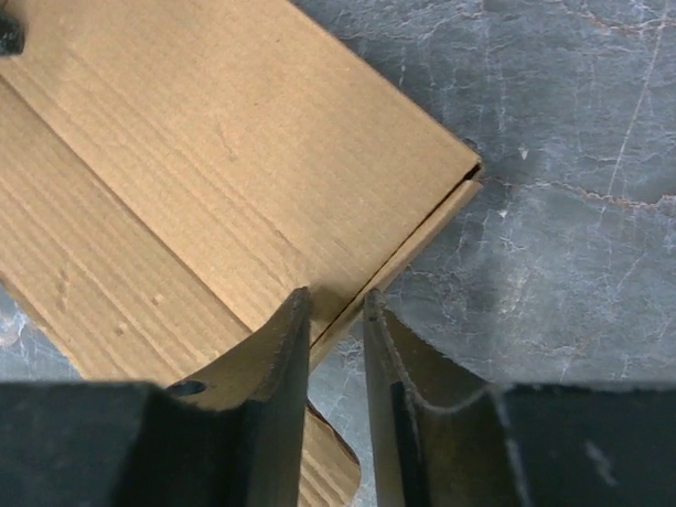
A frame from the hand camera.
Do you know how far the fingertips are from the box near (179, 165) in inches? 2.7 in
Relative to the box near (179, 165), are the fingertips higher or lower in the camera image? lower
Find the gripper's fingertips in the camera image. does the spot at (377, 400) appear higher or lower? lower
